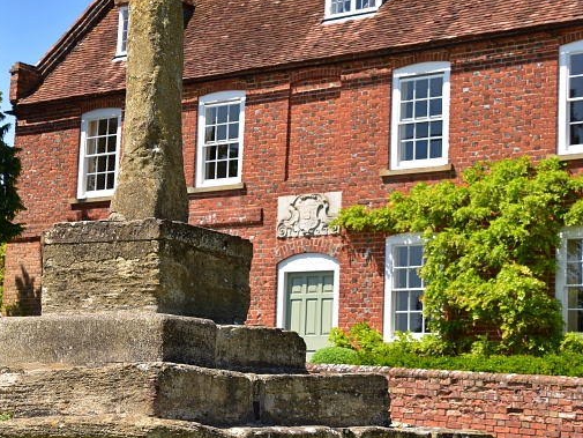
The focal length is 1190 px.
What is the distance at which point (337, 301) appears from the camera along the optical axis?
21.8 metres

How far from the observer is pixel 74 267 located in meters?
7.15

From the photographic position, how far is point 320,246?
22.2 metres

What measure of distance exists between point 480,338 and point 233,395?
43.3 feet

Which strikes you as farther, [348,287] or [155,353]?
[348,287]

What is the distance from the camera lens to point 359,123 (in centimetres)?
2211

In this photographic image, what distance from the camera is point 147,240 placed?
6995mm

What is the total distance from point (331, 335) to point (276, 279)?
1909 mm

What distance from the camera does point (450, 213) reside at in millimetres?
20291

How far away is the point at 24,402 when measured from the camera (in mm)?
6545

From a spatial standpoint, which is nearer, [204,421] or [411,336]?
[204,421]

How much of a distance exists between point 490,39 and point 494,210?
3.15 m

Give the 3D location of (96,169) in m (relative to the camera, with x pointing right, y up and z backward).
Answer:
(-4.29, 1.09, -25.86)

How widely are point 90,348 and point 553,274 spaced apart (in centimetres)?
1373

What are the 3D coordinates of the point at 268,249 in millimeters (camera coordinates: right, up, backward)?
(-447, -577, -22881)

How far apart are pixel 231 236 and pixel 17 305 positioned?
19691 mm

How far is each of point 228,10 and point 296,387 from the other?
1951 centimetres

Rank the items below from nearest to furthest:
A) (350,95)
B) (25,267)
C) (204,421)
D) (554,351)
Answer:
1. (204,421)
2. (554,351)
3. (350,95)
4. (25,267)

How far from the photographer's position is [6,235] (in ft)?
82.9

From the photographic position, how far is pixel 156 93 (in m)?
7.45

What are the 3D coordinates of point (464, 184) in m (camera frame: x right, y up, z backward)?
(3.01, 0.61, -20.87)

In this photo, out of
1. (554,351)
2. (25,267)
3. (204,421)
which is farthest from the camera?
(25,267)
